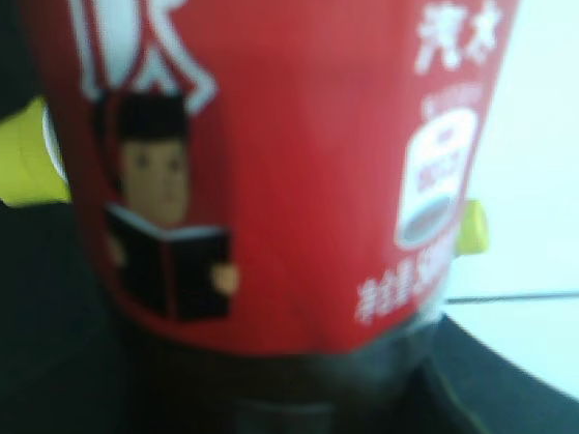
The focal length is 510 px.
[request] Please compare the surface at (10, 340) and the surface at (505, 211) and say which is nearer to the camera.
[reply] the surface at (10, 340)
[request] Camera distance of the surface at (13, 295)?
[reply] roughly 26.1 centimeters
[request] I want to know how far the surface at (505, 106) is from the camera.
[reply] roughly 37.5 centimeters
